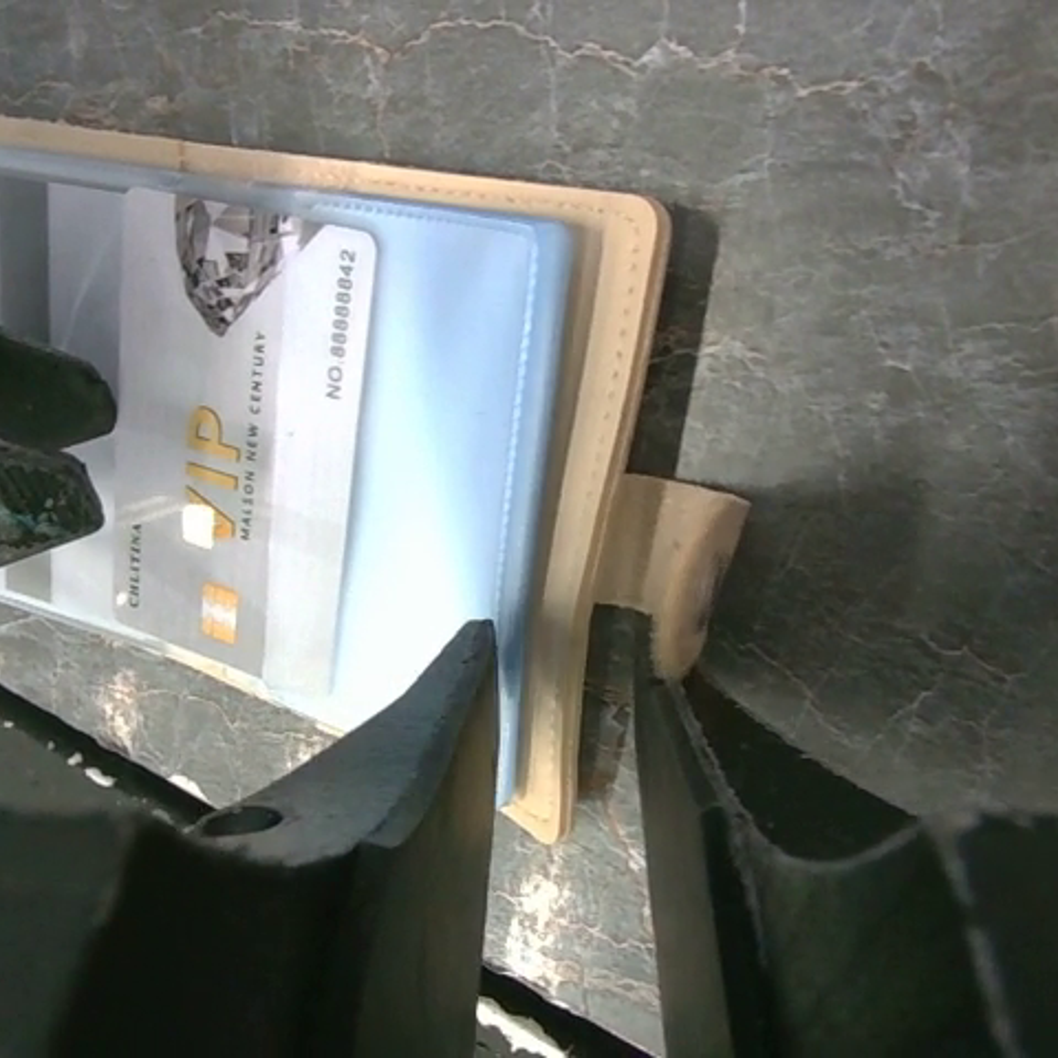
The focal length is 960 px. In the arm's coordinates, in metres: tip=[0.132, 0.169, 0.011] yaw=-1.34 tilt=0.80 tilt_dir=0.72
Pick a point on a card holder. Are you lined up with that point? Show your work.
Card holder: pixel (461, 380)
Going straight down, the gripper lands at: (566, 639)
Gap right in the picture ≈ -0.018 m
Gap up in the picture ≈ 0.039 m
Picture right, in the arm's axes = (cos(yaw), sin(yaw)) = (cos(-1.34), sin(-1.34)) = (0.229, -0.973)
Picture up, in the arm's axes = (-sin(yaw), cos(yaw)) = (0.973, 0.229)
Move = gap right × picture right + gap up × picture up = -0.018 × (0.229, -0.973) + 0.039 × (0.973, 0.229) = (0.034, 0.026) m
Target = tip + move = (0.132, 0.169) + (0.034, 0.026) = (0.166, 0.195) m
Length of the move = √(0.034² + 0.026²) = 0.043 m
Lined up (within 0.02 m)? 0.043 ≥ 0.02, so no
